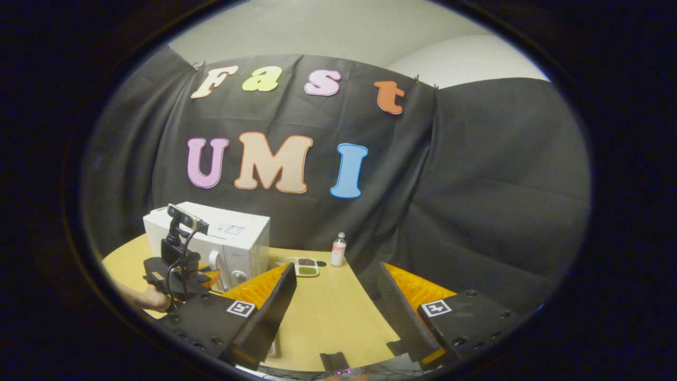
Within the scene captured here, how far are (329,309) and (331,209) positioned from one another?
56.7 cm

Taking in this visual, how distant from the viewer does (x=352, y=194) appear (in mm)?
895

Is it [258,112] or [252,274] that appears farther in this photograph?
[258,112]

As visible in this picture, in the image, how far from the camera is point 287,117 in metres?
0.777

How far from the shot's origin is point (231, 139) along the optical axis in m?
0.725

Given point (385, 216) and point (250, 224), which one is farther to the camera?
point (385, 216)

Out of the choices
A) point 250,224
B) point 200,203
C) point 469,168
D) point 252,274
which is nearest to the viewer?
point 252,274

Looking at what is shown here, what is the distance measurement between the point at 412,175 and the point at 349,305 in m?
0.816

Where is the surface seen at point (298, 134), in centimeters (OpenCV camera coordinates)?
(-20.9, -34.2, 79.6)

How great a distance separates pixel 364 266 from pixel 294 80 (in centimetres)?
137.4

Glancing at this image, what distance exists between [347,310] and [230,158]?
0.942 meters

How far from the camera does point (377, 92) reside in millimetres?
833

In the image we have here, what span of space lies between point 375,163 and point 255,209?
0.697 metres

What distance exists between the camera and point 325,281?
2.058 ft

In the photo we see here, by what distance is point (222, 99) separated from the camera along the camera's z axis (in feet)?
2.166

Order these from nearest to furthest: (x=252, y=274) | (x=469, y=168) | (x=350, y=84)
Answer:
1. (x=252, y=274)
2. (x=469, y=168)
3. (x=350, y=84)

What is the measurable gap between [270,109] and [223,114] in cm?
28.3

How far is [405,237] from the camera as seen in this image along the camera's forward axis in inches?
37.00

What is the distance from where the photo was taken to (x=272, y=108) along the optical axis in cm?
74.7

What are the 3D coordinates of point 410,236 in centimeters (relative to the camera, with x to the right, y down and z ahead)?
(41.3, 27.9, 90.1)

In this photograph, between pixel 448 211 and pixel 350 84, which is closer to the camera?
pixel 448 211

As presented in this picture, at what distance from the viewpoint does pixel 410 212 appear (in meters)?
0.936

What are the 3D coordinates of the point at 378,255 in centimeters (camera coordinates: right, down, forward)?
(25.4, 44.4, 100.0)
